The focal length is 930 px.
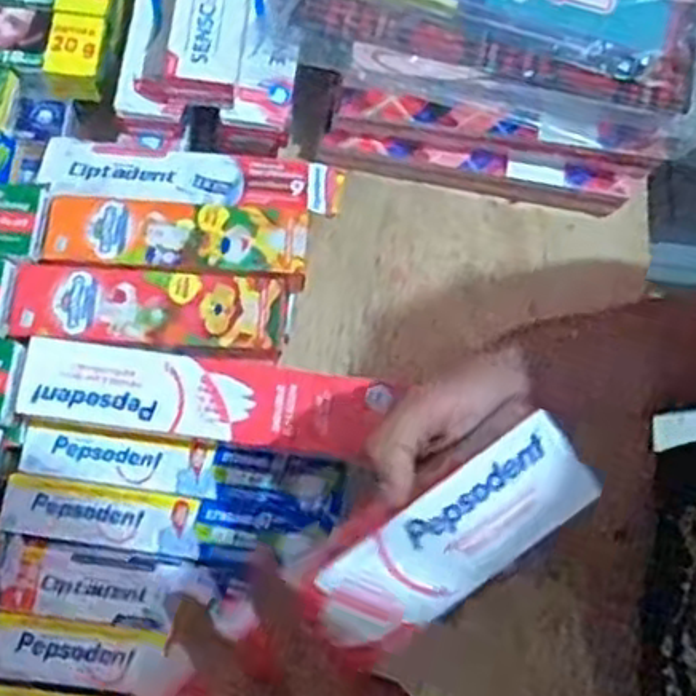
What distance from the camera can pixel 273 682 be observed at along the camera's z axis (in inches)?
16.44

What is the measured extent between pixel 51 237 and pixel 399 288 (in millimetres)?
231

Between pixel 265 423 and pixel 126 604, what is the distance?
12.7 centimetres

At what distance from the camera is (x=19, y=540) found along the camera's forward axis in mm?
546

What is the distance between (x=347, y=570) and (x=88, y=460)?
0.207 m

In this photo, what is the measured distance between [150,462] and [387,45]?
0.957 feet

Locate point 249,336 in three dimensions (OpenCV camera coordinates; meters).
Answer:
(-0.059, -0.009, 0.554)

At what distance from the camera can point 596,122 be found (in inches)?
22.95

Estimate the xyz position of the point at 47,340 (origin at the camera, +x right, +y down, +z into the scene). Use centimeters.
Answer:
(-17.4, -0.5, 53.4)

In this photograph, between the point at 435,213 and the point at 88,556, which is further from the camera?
the point at 435,213

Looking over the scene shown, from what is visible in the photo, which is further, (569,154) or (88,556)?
(569,154)

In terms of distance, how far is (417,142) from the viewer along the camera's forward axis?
2.016 feet

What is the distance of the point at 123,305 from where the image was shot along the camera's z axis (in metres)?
0.548

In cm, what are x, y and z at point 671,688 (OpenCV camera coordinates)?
(14.9, 15.5, 48.0)

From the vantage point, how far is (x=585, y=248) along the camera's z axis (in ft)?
2.121

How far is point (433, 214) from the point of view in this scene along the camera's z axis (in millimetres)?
651

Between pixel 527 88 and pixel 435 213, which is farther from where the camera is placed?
pixel 435 213

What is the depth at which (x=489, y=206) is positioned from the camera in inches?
25.67

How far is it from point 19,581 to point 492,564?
27.5 cm

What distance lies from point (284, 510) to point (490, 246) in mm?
228

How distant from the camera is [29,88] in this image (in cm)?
59.1
